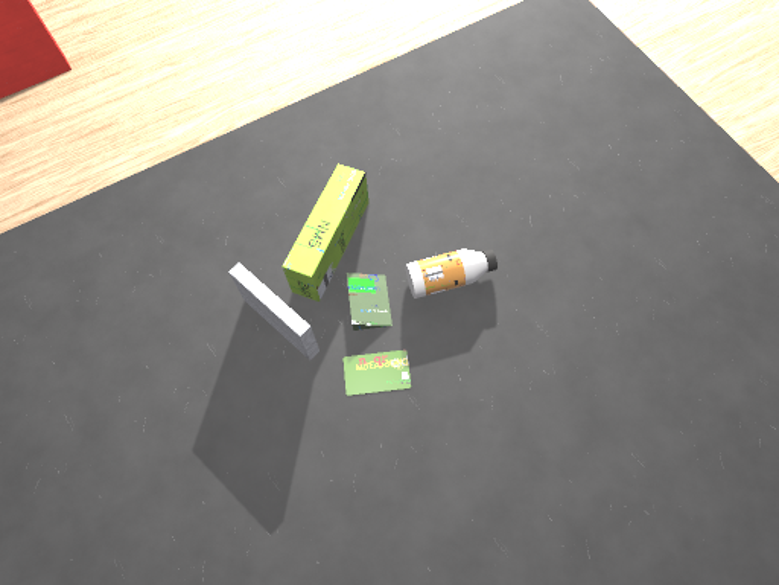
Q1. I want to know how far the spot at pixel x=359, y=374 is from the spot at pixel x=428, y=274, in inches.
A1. 6 inches

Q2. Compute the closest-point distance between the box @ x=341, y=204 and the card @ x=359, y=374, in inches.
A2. 4 inches

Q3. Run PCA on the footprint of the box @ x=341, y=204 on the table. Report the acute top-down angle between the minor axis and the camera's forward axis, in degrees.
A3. 68 deg

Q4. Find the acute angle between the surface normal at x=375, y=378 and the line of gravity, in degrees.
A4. 0 deg

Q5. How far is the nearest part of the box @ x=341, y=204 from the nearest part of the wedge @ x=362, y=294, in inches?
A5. 1 inch

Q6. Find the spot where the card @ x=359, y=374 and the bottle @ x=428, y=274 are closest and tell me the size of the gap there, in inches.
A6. 3 inches

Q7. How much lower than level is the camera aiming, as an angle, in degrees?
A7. 64 deg

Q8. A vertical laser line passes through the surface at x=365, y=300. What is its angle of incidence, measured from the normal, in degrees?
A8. 22 deg

